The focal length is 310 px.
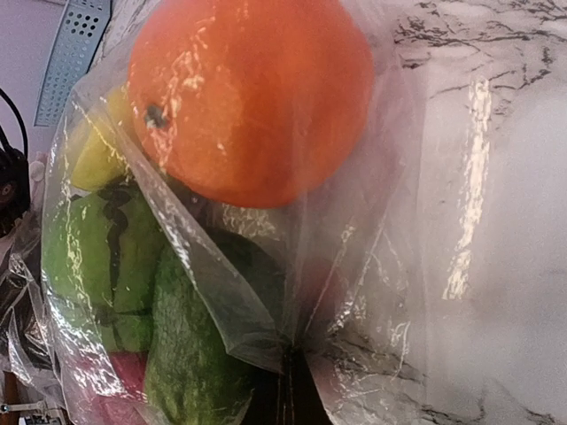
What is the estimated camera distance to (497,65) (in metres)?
0.07

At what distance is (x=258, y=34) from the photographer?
0.07 meters

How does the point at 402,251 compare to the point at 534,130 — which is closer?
the point at 534,130

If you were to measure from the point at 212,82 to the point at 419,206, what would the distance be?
7.2 cm

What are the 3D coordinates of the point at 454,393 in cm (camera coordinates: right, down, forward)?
(5.9, 6.0, 7.6)

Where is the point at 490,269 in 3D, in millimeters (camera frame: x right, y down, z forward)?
(63, 17, 74)

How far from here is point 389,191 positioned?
9.7 cm

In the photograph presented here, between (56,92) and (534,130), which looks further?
(56,92)

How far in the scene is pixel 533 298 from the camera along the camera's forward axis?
0.209 ft

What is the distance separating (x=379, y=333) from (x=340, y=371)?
2.4 centimetres

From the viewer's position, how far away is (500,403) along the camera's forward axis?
65mm

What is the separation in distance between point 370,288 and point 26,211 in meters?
0.23

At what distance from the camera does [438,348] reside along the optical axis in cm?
8.2

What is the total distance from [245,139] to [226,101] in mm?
11

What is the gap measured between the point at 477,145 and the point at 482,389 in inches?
3.03

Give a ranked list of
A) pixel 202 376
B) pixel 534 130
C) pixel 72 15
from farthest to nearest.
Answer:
1. pixel 72 15
2. pixel 202 376
3. pixel 534 130

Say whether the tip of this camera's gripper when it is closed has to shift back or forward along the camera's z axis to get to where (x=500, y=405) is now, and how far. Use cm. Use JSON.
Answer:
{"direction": "back", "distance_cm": 2.9}

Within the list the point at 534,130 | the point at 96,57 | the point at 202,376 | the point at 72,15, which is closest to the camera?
the point at 534,130

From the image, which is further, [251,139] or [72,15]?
[72,15]

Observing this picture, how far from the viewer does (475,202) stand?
78 mm

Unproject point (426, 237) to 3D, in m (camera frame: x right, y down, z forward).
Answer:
(0.047, 0.009, 0.088)

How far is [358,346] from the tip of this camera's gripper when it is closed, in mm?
30

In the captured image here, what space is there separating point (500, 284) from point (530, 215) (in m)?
0.02

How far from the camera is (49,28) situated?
0.57 meters

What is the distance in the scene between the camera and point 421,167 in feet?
0.30

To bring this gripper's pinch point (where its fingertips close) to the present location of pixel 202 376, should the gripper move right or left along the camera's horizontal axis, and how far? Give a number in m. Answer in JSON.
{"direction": "left", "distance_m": 0.025}

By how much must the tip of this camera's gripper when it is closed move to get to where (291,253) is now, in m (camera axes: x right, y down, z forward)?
(0.004, -0.035, 0.021)
